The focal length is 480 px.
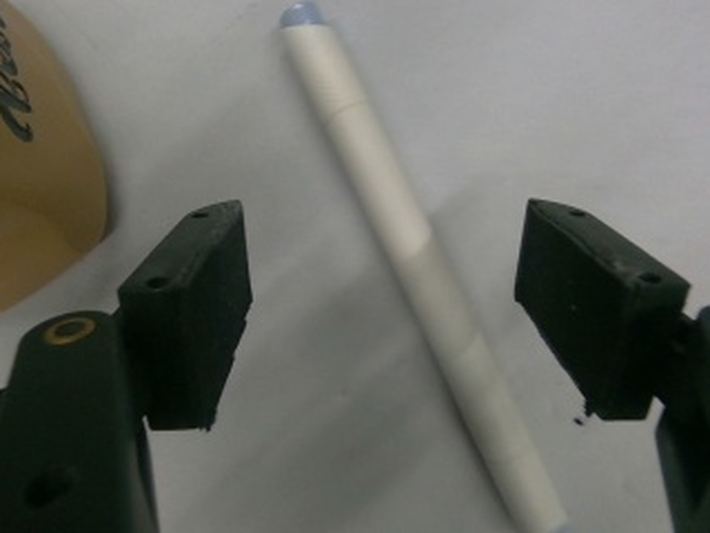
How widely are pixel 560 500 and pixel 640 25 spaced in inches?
5.06

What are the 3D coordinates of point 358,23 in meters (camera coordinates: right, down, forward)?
(0.001, -0.064, 0.127)

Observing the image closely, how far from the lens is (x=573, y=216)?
0.306 ft

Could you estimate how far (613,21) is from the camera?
125mm

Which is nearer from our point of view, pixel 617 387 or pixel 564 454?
pixel 617 387

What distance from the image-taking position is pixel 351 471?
0.13 m

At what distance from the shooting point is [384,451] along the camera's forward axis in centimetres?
12.9

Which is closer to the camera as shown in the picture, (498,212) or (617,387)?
(617,387)

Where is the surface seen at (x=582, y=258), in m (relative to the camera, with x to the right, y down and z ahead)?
(0.039, -0.001, 0.081)

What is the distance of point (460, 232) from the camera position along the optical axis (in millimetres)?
128

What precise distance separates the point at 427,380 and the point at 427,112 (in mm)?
71

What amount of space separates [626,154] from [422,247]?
0.196 feet

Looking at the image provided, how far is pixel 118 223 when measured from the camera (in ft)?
0.43

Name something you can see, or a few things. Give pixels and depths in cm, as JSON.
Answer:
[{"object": "white pen", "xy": [411, 267], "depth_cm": 12.6}]

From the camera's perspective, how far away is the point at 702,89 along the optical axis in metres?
0.12

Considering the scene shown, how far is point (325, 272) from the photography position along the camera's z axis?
0.13 m

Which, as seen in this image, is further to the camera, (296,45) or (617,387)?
(296,45)
